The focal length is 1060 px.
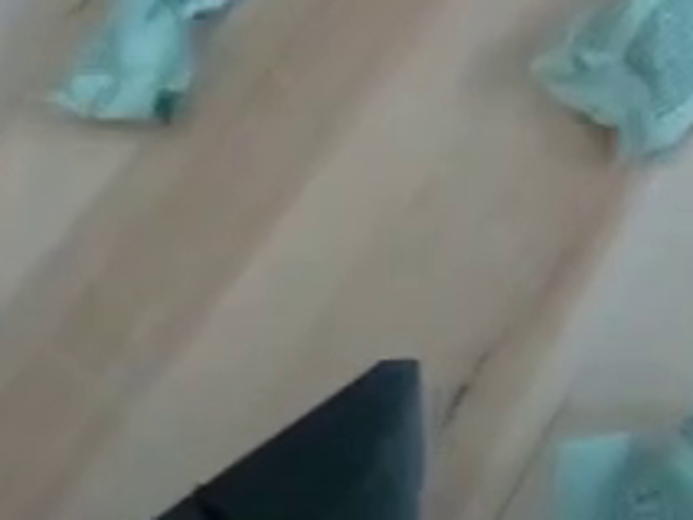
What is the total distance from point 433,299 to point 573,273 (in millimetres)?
20

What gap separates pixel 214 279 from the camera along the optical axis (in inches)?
6.10

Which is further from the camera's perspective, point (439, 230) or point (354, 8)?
point (354, 8)

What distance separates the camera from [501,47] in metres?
0.170

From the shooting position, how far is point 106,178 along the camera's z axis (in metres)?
0.167

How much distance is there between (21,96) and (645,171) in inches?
3.86

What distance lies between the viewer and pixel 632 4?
155 millimetres

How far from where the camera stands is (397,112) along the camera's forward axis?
16.6cm

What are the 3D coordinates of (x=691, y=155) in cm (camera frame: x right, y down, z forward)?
(5.2, -1.6, 15.4)

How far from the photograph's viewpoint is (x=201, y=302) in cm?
15.3

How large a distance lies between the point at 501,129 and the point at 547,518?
0.061 m

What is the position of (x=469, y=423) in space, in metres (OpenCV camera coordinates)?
(0.016, 0.021, 0.137)

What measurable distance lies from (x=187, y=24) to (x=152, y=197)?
0.093 feet

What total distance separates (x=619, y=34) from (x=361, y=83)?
0.041 metres

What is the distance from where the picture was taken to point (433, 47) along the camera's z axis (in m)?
0.172

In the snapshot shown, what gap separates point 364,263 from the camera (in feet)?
0.500

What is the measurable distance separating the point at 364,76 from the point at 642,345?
0.206 feet

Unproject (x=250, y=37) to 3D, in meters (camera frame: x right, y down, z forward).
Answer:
(-0.015, -0.036, 0.179)

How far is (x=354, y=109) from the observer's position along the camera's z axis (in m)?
0.168
